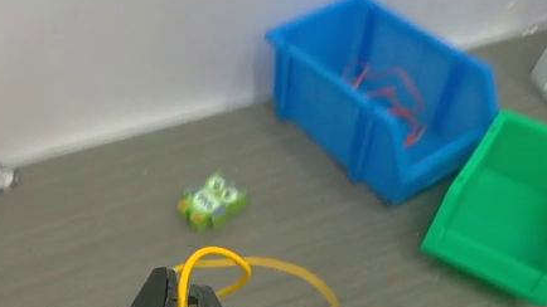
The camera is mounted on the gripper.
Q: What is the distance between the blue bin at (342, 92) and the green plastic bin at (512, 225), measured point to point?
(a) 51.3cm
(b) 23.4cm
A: b
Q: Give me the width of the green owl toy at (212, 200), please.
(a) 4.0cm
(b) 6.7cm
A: b
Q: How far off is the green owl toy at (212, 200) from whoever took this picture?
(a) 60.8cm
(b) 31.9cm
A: a
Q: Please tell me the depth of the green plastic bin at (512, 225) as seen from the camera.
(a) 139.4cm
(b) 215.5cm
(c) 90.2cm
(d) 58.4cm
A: d
